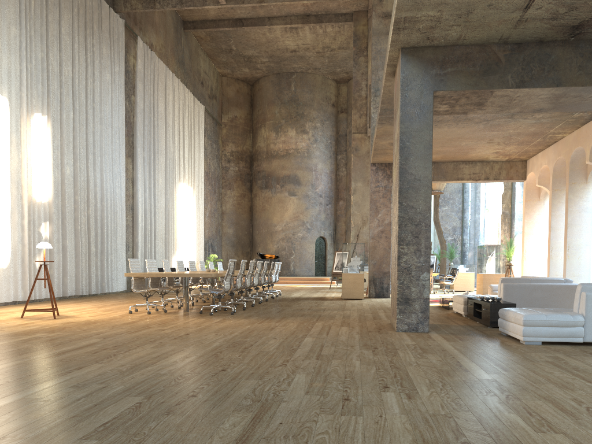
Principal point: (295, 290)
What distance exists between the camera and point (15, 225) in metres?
11.1

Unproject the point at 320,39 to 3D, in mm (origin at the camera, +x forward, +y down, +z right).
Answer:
(23821, -11800, 1152)

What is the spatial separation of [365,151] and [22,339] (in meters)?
17.6

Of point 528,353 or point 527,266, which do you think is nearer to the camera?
point 528,353

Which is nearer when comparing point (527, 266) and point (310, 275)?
point (527, 266)

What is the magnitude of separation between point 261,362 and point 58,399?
1828 mm

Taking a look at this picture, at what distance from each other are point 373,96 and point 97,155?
26.6 feet

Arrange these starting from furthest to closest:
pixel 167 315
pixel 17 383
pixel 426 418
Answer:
pixel 167 315 > pixel 17 383 > pixel 426 418

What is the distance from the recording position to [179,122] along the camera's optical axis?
2132 centimetres

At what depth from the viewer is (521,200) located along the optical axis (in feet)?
81.6

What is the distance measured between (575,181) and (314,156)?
18570mm

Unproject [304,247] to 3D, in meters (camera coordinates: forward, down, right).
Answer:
(28.41, -2.40, 0.50)

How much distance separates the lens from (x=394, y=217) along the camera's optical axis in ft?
24.8

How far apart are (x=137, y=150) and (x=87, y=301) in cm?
699

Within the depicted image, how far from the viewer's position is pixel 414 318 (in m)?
6.99

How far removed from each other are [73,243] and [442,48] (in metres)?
10.4

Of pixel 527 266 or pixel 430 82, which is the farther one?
pixel 527 266

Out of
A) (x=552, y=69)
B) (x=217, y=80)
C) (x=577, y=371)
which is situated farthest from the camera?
(x=217, y=80)

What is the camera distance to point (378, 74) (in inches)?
566

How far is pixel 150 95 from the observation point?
60.1 feet

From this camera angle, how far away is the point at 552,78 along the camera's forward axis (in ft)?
21.8

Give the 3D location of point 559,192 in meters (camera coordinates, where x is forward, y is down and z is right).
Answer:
(12.18, -2.35, 6.31)

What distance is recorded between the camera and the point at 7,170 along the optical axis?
10850 mm
